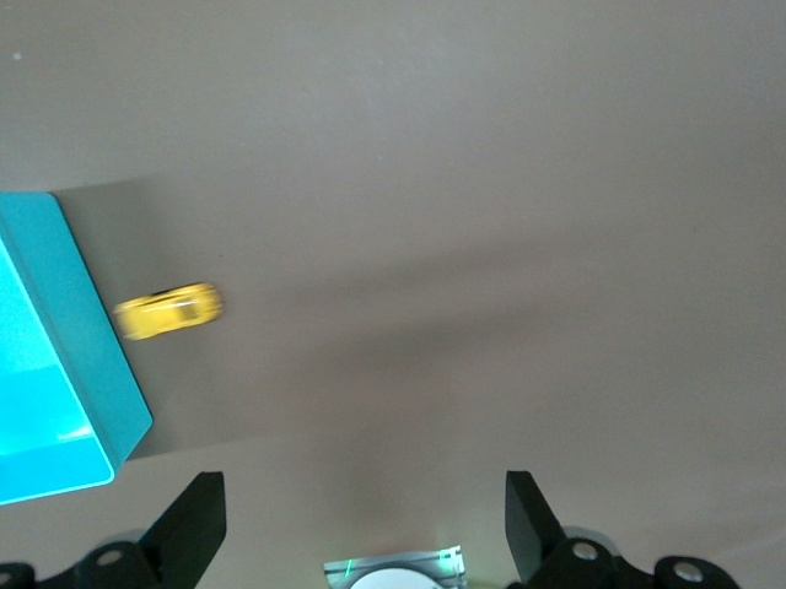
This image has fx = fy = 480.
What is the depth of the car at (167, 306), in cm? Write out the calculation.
True size ≈ 4.5 cm
Endpoints: (164, 292), (174, 330)
Size in pixels = √((174 − 164)² + (330 − 292)²) = 39 px
Depth = focal length × true size / size in pixels = 480 × 4.5 / 39 = 55.4 cm
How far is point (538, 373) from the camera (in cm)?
55.8
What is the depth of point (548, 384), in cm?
56.2
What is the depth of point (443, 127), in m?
0.48
